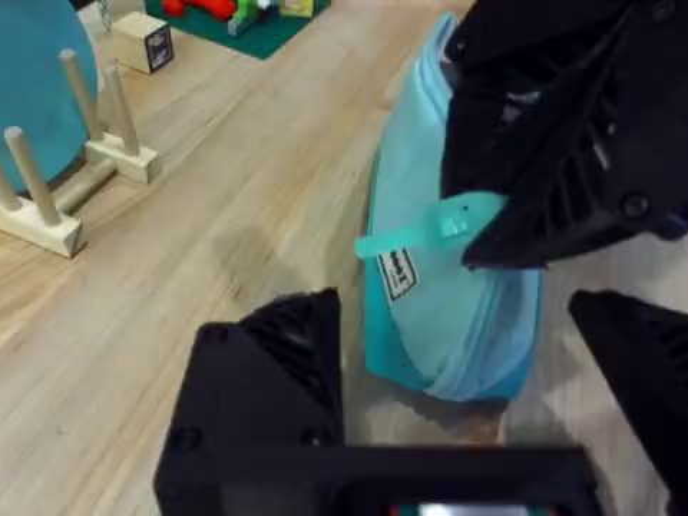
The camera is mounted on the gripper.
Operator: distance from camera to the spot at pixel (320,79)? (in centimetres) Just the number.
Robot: 41.7
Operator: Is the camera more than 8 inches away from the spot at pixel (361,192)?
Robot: yes
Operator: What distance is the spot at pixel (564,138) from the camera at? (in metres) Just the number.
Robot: 0.147
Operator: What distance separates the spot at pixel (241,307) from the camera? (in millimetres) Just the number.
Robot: 271
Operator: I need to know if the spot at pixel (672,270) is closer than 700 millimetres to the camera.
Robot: yes
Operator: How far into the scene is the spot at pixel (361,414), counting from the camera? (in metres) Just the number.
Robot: 0.240
